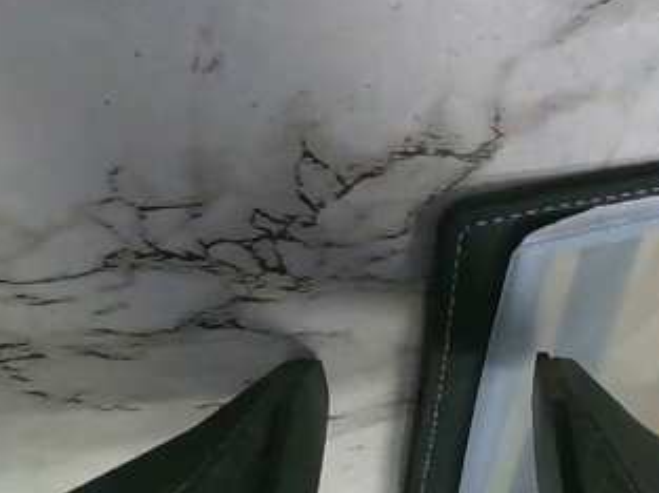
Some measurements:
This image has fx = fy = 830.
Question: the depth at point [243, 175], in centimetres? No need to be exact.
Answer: 12 cm

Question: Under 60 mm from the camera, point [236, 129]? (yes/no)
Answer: No

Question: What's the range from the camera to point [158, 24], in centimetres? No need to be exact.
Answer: 10 cm

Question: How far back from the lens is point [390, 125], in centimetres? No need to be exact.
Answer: 12 cm

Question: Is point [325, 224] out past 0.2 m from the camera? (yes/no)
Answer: No

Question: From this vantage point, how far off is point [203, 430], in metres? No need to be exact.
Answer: 0.11 m

